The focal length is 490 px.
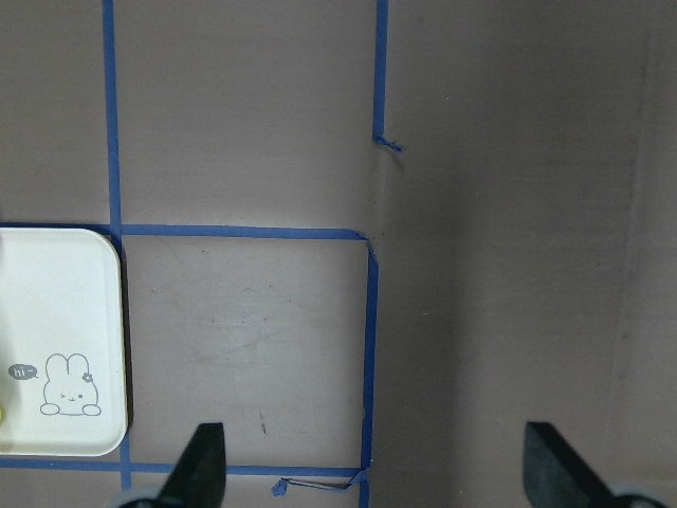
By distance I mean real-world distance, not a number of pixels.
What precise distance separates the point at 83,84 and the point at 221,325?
251 millimetres

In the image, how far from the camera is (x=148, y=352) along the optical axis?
474mm

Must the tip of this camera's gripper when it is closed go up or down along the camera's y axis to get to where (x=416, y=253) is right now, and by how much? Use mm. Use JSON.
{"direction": "up", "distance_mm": 60}

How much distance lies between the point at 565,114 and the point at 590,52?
0.057 metres

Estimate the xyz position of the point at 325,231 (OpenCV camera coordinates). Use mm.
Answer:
(-15, -23, 457)

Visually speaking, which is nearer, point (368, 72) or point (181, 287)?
point (368, 72)

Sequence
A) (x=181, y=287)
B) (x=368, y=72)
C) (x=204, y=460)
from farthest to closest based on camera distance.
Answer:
(x=181, y=287) > (x=368, y=72) > (x=204, y=460)

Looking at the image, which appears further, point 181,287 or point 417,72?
point 181,287

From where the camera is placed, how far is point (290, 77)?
1.434ft

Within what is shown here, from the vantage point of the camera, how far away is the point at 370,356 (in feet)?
1.558

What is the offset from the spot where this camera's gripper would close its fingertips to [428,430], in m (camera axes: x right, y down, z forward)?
(0.074, 0.115, 0.326)

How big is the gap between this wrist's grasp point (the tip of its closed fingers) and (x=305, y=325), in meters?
0.314

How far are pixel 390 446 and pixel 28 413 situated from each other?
0.360 m

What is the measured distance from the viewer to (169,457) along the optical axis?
1.609 feet

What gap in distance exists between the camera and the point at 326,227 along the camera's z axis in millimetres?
457

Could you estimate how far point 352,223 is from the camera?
45.6 cm

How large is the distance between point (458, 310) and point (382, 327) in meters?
0.074

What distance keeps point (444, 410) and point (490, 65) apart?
0.326 m

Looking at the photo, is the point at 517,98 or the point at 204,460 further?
the point at 517,98

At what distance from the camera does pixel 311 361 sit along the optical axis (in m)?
0.476

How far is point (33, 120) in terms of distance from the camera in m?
0.443

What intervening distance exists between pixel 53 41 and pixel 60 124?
0.071 m

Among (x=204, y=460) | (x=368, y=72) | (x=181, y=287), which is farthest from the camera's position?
(x=181, y=287)

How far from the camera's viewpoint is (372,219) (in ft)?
1.495

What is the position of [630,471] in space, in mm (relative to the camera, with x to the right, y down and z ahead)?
(293, 218, 493)

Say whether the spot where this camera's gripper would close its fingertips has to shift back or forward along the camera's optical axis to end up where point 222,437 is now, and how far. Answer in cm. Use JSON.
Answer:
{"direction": "back", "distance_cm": 1.9}

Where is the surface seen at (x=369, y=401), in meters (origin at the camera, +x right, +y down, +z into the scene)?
(0.028, 0.143, 0.482)
